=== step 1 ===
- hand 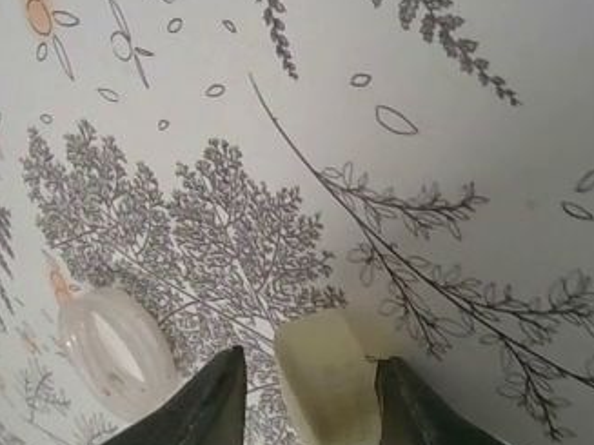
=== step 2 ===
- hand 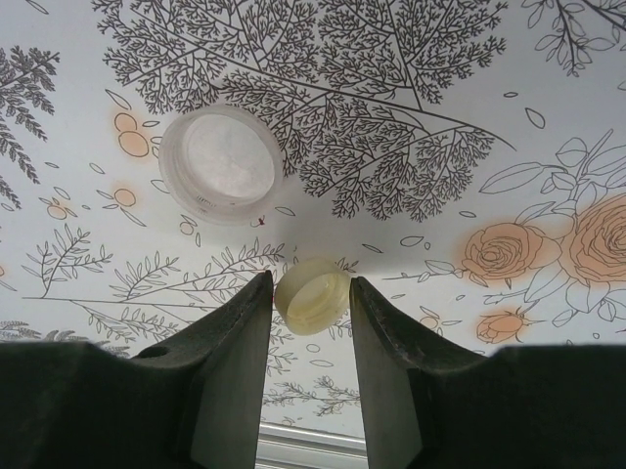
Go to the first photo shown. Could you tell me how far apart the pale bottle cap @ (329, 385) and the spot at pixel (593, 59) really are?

My estimate is 8.0 centimeters.

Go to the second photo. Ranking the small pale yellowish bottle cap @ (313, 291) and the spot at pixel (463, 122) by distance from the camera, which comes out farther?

That would be the small pale yellowish bottle cap @ (313, 291).

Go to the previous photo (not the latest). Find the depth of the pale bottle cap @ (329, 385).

It's about 14.5 centimeters away.

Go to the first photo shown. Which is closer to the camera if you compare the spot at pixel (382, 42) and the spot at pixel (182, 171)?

Pretty sure it's the spot at pixel (382, 42).

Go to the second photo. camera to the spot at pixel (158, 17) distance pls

The spot at pixel (158, 17) sits about 11.5 centimeters away.

